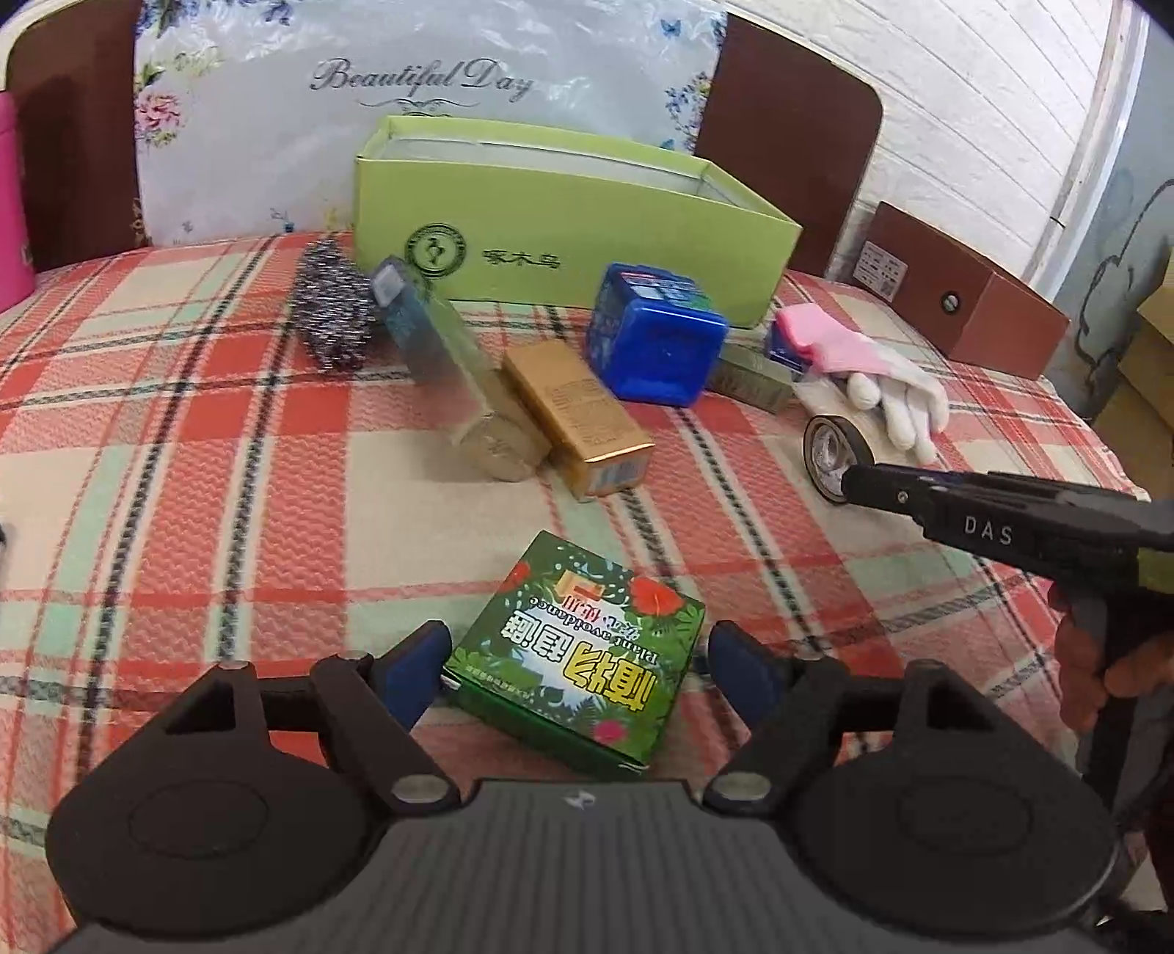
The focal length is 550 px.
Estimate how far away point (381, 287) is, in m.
0.250
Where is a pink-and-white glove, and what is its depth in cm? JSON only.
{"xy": [874, 369], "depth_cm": 29.4}
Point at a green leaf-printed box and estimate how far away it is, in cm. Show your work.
Location: (581, 654)
Edge pixels: (480, 613), (676, 700)
Apparent size = √((676 - 480)² + (700 - 613)²) = 214 px
Real size ≈ 5.7 cm
Depth = focal length × real size / apparent size = 550 × 5.7 / 214 = 14.6 cm
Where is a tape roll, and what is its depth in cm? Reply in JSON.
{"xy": [828, 449], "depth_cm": 25.0}
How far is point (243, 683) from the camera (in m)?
0.080
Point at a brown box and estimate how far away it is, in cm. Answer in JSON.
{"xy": [962, 293], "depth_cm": 42.1}
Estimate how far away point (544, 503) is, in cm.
21.3
